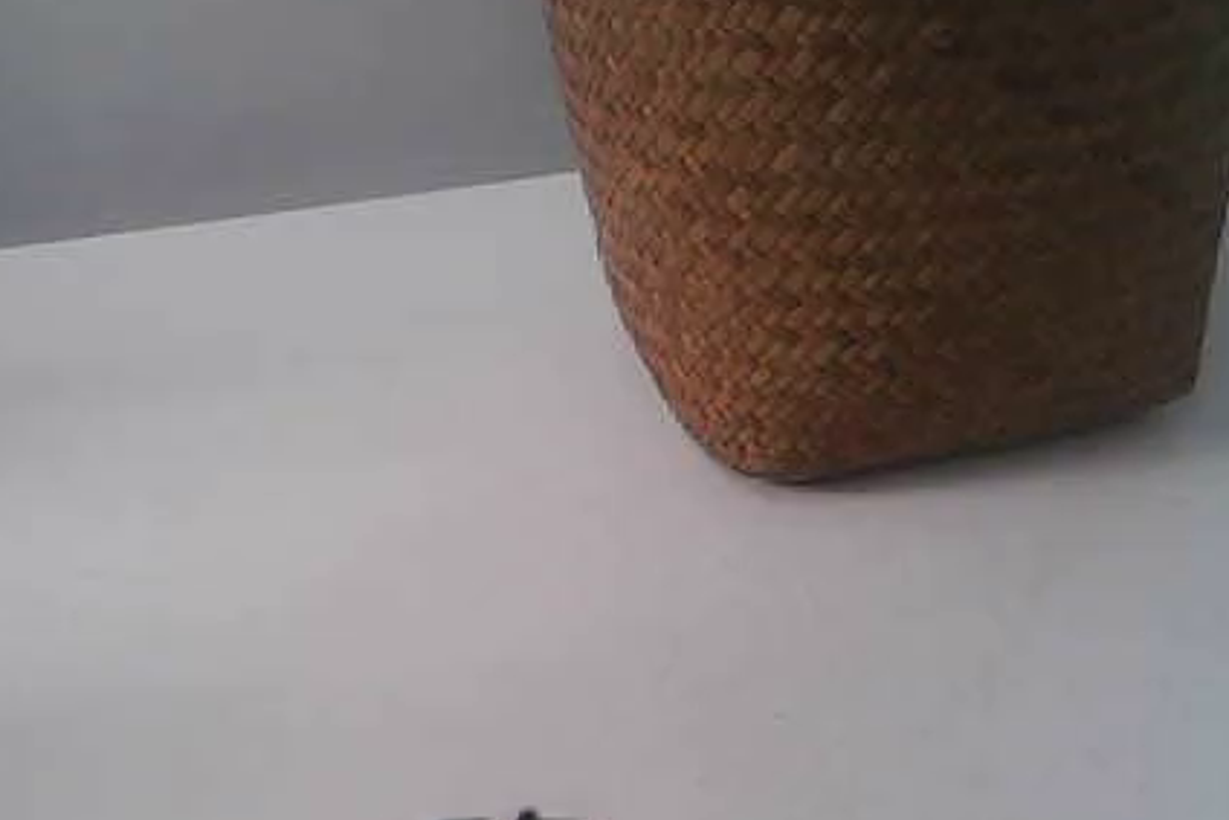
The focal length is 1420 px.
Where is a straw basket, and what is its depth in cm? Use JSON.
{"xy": [911, 157], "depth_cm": 37.9}
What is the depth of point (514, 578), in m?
0.43
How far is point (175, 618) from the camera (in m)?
0.43
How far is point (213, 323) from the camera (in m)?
0.61
